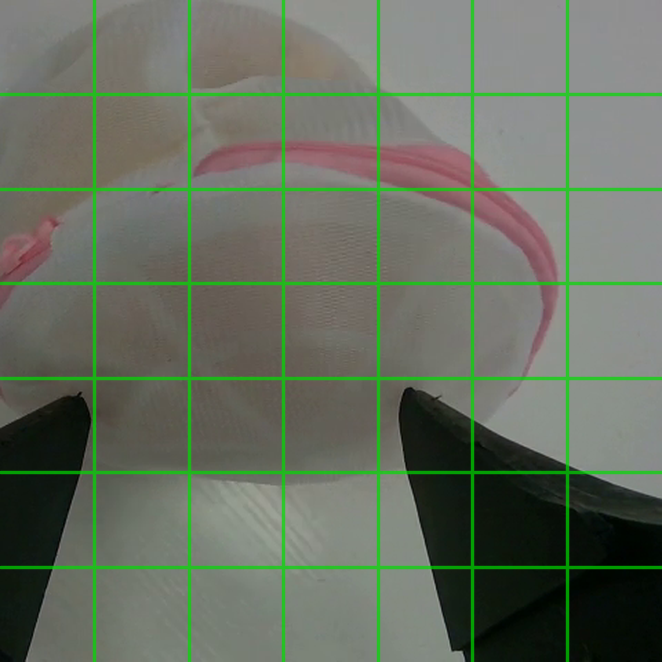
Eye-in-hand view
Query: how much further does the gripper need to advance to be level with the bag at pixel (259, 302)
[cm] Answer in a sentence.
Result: Looking down the gripper's axis, the fingertips are behind the bag at pixel (259, 302) by 0.6 cm.
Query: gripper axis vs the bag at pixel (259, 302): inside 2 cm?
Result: no
